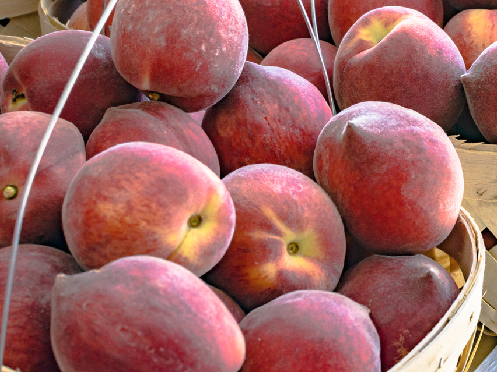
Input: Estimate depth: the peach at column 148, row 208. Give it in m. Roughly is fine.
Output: The peach at column 148, row 208 sits about 0.40 metres away.
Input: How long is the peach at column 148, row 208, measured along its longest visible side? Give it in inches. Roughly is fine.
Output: My estimate is 3 inches.
